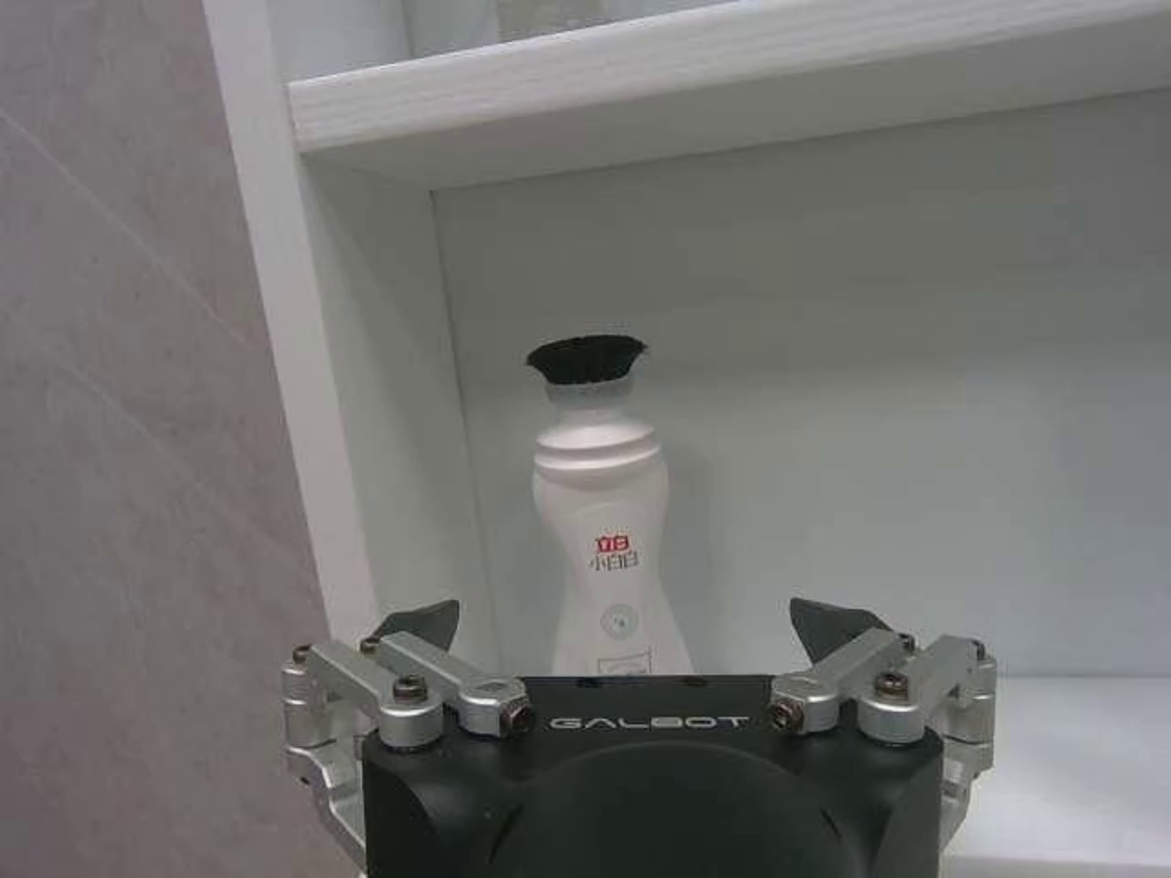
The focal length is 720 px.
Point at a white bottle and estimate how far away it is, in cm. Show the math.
Position in the image: (599, 474)
Endpoints: (541, 516), (665, 502)
Size in pixels = sqrt((665 - 541)**2 + (516 - 502)**2) = 125 px
Real size ~ 3.8 cm
Distance from the camera = focal length * real size / size in pixels = 720 * 3.8 / 125 = 21.9 cm
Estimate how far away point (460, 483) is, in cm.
27.7
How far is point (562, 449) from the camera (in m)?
0.216
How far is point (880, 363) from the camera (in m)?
0.264
